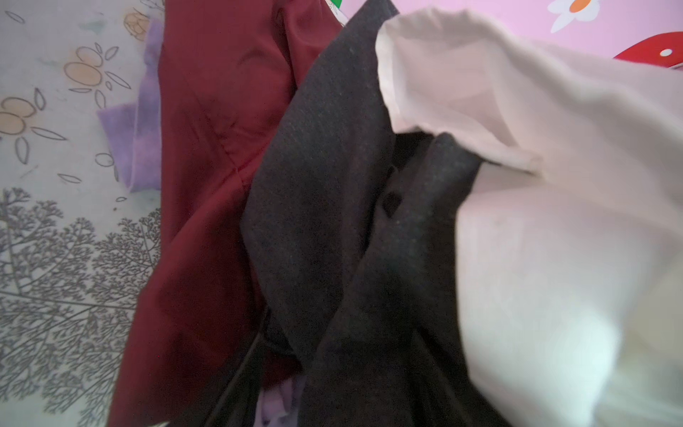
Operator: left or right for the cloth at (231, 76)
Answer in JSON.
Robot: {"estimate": "left"}
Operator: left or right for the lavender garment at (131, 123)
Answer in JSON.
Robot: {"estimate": "left"}
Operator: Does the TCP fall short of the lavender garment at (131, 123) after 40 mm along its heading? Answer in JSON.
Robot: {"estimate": true}
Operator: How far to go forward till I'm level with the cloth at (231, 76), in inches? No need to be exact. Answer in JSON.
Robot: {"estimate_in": 3}
